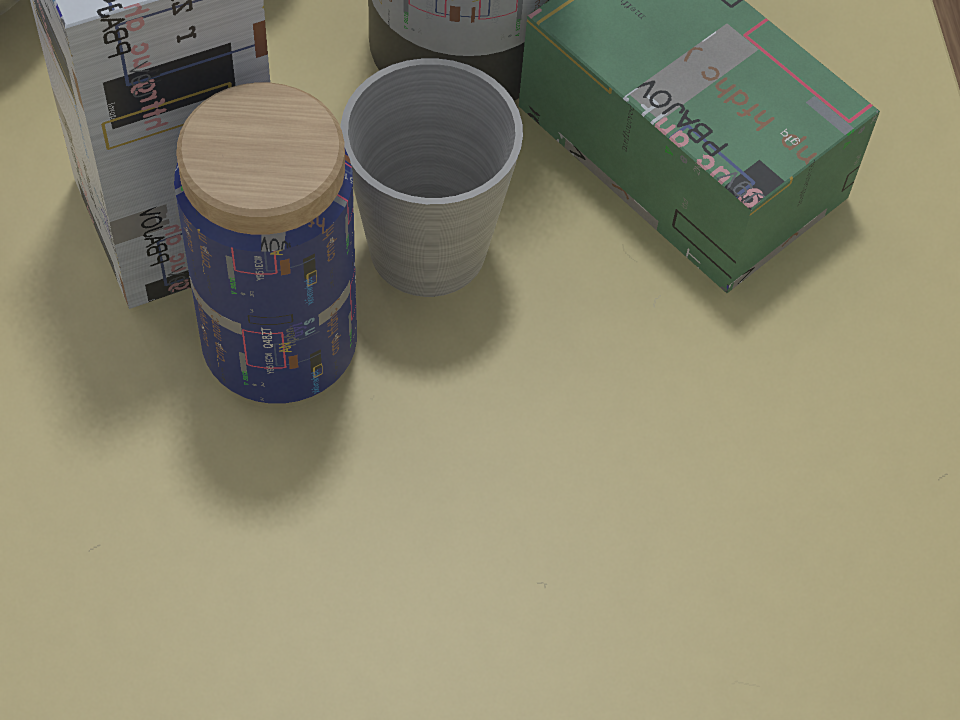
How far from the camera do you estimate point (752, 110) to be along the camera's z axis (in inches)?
30.67

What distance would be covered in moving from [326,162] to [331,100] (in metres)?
0.20

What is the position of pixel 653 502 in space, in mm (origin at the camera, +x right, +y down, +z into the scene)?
(71, 58, 756)

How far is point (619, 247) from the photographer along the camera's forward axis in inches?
32.25

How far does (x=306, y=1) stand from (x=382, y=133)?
13.5cm

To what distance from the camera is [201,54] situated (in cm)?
67.6

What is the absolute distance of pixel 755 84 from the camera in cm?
78.6

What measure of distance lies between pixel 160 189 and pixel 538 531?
0.20 meters

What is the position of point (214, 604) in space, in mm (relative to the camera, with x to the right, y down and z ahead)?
(-104, 95, 726)

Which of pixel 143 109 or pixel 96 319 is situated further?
pixel 96 319

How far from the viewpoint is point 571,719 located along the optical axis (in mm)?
708

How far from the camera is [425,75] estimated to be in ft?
2.50

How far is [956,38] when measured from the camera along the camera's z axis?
1696mm

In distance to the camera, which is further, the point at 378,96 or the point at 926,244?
the point at 926,244

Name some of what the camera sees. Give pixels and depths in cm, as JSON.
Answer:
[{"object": "cup", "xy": [430, 155], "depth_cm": 80.0}, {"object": "box", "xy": [697, 121], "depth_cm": 77.5}]

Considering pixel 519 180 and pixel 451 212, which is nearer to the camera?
pixel 451 212

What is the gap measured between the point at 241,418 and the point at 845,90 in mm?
289

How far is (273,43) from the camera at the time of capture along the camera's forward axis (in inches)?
34.21
